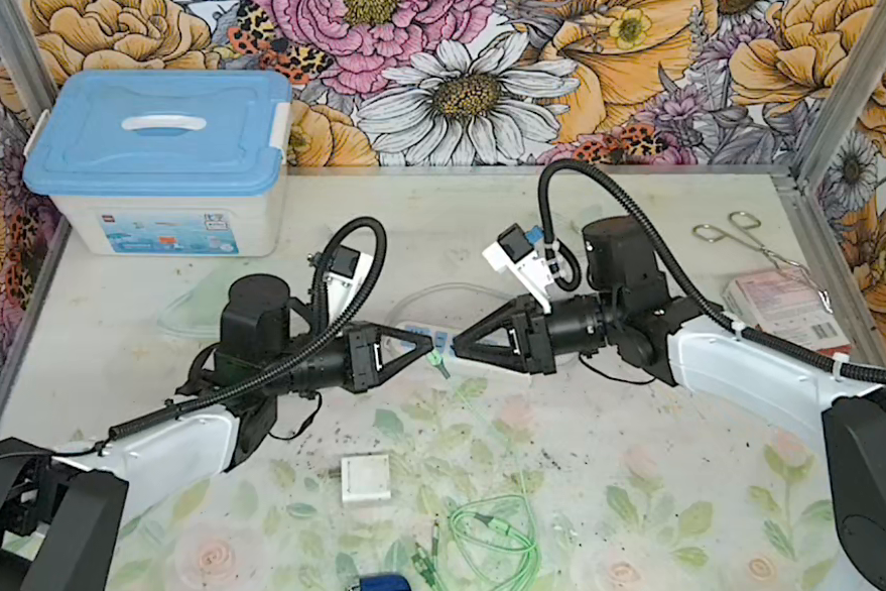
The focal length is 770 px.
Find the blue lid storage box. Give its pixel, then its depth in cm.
(137, 190), 99.1 cm
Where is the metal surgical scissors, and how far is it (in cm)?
(740, 222), 117.5 cm
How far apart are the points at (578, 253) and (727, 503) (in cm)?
39.6
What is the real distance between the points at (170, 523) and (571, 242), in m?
0.669
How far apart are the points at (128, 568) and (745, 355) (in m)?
0.689
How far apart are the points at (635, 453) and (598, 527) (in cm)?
11.0
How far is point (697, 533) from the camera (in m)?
0.874
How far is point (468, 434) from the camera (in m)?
0.948
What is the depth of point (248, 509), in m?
0.892
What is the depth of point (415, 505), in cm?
89.7
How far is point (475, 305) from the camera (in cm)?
107.2
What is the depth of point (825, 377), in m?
0.536
